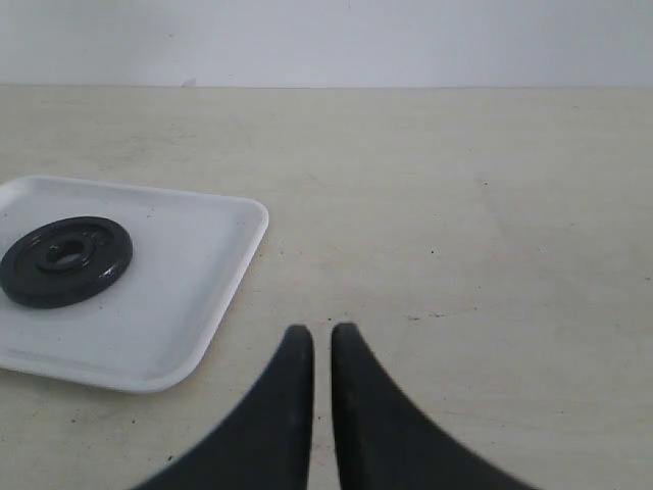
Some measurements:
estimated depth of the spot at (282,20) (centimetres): 61.1
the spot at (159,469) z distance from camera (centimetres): 26.5
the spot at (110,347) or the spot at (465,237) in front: spot at (110,347)
